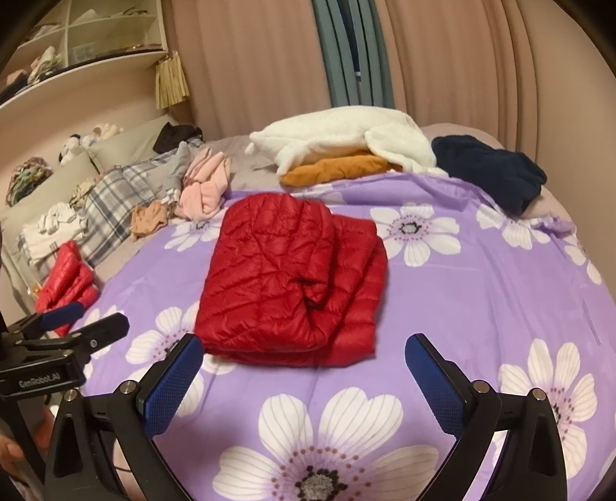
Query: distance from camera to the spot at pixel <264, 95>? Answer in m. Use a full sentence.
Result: The spot at pixel <264, 95> appears at a camera distance of 1.219 metres.
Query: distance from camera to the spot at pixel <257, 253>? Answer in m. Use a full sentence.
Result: The spot at pixel <257, 253> appears at a camera distance of 0.305 metres.
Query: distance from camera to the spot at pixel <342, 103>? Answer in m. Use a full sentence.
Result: The spot at pixel <342, 103> appears at a camera distance of 1.146 metres.
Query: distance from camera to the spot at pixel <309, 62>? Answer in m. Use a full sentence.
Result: The spot at pixel <309, 62> appears at a camera distance of 1.041 metres.
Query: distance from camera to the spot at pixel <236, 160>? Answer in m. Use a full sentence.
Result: The spot at pixel <236, 160> appears at a camera distance of 1.011 metres.
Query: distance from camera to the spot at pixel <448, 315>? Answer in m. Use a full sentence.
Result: The spot at pixel <448, 315> appears at a camera distance of 0.300 metres.
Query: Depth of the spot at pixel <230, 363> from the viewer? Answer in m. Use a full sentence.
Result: Seen from the camera, the spot at pixel <230, 363> lies at a depth of 0.302 metres.
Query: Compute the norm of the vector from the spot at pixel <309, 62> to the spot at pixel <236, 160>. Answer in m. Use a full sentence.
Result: The straight-line distance between the spot at pixel <309, 62> and the spot at pixel <236, 160> is 0.710 metres.
